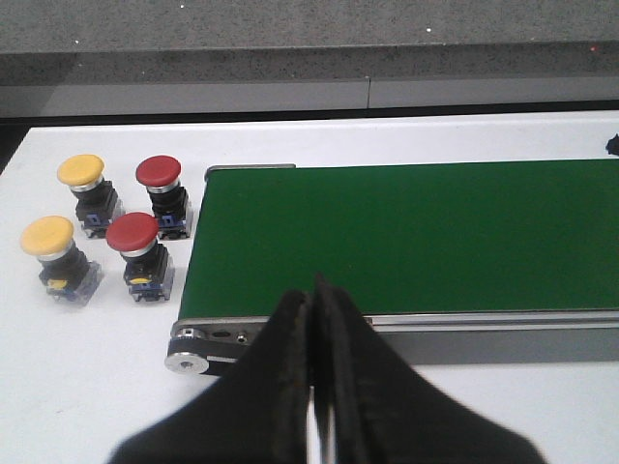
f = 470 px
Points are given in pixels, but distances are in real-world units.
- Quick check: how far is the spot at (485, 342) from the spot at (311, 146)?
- 11.6 inches
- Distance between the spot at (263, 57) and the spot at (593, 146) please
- 14.9 inches
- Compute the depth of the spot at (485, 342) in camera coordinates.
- 13.2 inches
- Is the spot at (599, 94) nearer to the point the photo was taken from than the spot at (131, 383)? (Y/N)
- N
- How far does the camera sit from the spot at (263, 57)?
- 20.5 inches
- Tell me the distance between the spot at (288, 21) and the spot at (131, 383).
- 16.3 inches
